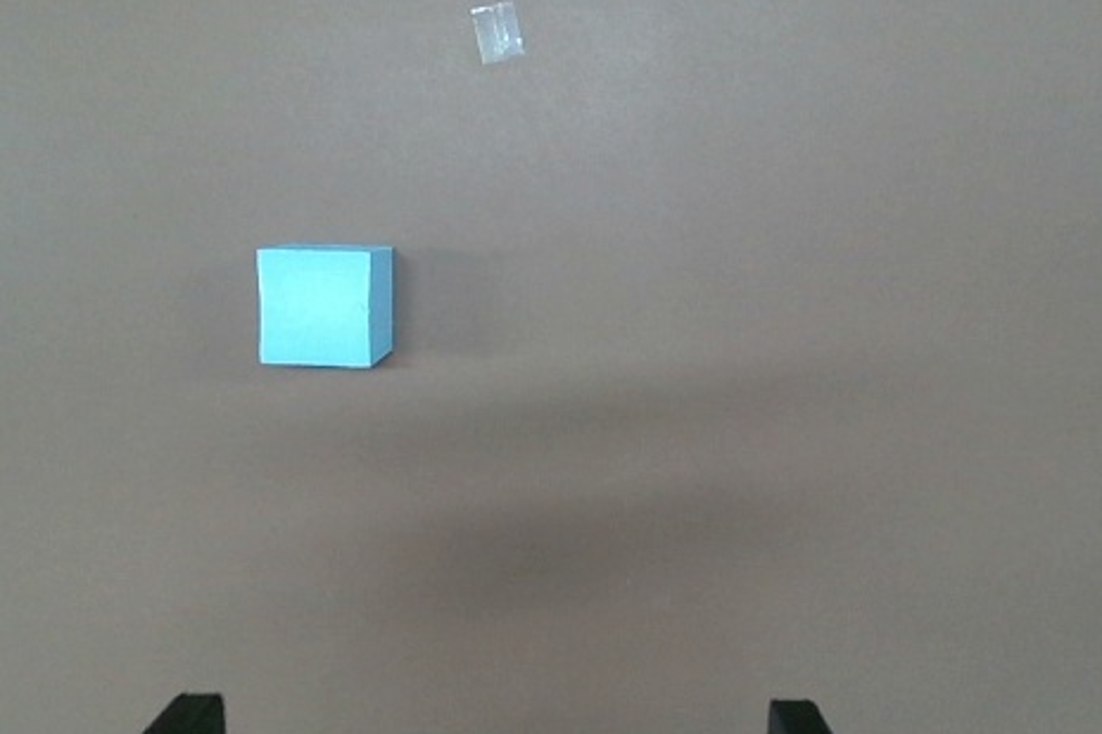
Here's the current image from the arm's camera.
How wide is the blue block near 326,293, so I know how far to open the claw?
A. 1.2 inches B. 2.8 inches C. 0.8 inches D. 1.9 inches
B
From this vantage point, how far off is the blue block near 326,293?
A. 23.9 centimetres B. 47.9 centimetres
B
